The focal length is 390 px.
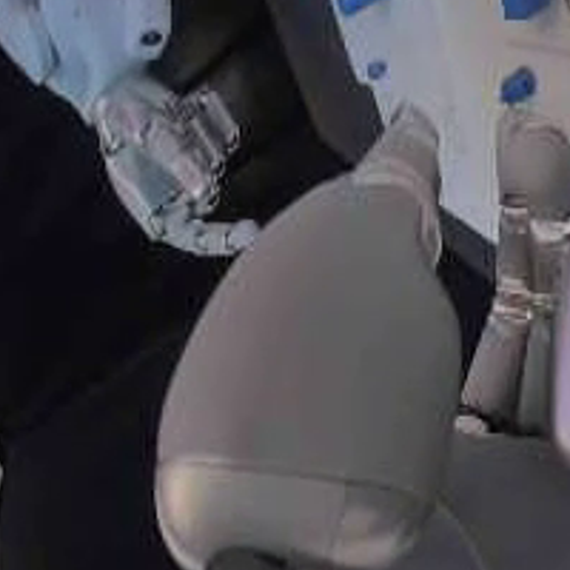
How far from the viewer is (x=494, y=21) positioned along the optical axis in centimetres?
15.7

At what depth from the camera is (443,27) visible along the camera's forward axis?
20.0 centimetres

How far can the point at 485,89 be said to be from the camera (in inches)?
7.76

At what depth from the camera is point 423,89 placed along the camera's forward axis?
25.4 centimetres

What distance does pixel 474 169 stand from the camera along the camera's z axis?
260 mm

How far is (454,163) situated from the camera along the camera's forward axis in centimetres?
28.5

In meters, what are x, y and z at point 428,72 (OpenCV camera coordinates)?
(0.093, -0.117, 0.236)

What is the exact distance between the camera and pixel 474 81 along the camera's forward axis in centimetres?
20.3

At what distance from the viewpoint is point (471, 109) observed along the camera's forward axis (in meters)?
0.22

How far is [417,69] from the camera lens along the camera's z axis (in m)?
0.25
